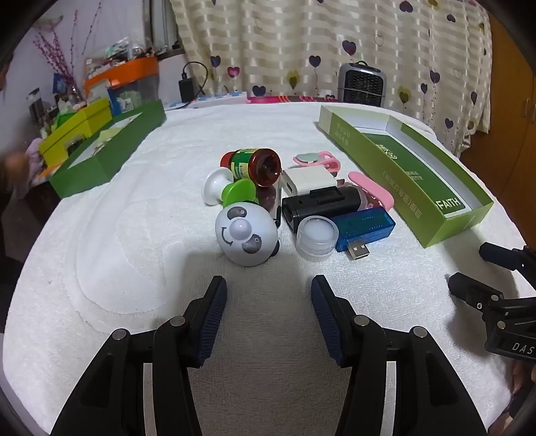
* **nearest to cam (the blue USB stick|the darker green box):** The blue USB stick
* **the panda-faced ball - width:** 38 millimetres
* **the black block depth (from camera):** 144 millimetres
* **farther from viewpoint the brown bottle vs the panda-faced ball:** The brown bottle
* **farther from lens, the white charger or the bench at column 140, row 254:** The white charger
